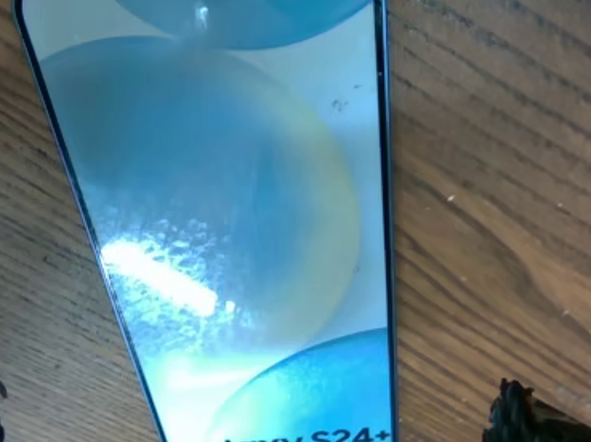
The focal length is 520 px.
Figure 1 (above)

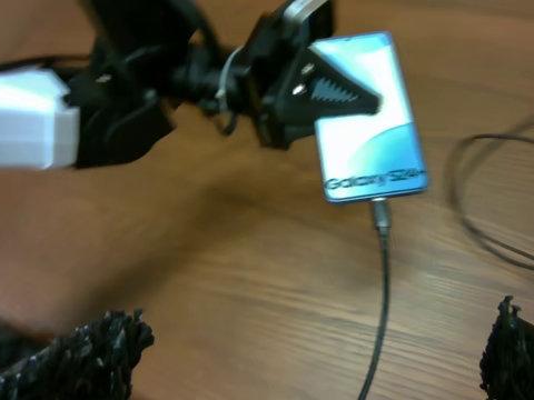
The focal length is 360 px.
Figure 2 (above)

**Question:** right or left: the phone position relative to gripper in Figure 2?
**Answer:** right

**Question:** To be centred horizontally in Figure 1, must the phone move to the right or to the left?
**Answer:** right

